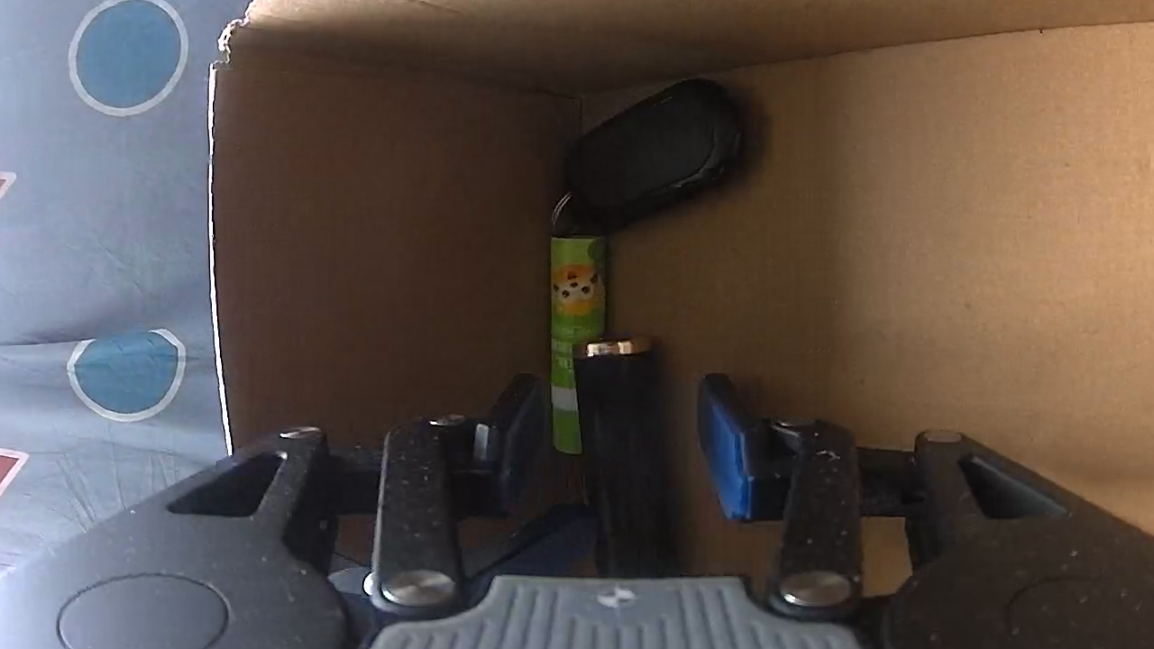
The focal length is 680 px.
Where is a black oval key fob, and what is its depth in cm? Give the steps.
Pixel: (662, 155)
Opposite edges: (628, 109), (674, 201)
Apparent span = sqrt((674 - 628)^2 + (201 - 109)^2) = 103 px
Physical span: about 2.9 cm
Depth = focal length * physical span / apparent span = 680 * 2.9 / 103 = 19.1 cm
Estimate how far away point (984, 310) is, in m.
0.133
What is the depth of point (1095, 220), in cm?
11.4
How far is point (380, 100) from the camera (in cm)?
16.3
